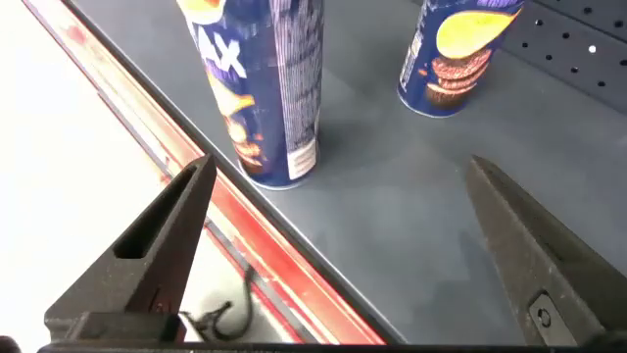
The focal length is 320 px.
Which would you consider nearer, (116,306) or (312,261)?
(116,306)

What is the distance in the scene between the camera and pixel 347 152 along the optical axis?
27.2cm

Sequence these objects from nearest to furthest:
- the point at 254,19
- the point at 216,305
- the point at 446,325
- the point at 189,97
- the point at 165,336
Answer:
the point at 165,336 → the point at 254,19 → the point at 446,325 → the point at 189,97 → the point at 216,305

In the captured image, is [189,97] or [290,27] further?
[189,97]

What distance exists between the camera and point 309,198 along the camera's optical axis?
0.25 meters

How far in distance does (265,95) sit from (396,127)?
0.16m

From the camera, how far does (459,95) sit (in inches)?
10.41

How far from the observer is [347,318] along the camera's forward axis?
0.21m

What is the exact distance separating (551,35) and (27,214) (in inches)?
59.91

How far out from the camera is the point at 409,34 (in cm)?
34.9

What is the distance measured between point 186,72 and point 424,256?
27.5cm

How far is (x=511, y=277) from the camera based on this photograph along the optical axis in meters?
0.09

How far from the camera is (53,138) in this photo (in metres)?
1.25

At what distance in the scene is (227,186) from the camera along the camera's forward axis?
260mm

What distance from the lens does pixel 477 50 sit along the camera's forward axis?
0.22 m

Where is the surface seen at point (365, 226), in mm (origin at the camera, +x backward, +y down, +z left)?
(-236, 36, -38)

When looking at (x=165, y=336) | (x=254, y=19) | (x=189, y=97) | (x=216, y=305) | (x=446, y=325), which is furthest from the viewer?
(x=216, y=305)

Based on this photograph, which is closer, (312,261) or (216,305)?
(312,261)

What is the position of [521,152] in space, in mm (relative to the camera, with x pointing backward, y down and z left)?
(-270, -21, -173)

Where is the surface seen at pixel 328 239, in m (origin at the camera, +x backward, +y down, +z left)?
(-0.230, 0.044, -0.011)

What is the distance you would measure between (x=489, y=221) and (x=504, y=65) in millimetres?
280

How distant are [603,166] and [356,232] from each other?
21.7 centimetres

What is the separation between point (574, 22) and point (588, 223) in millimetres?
174
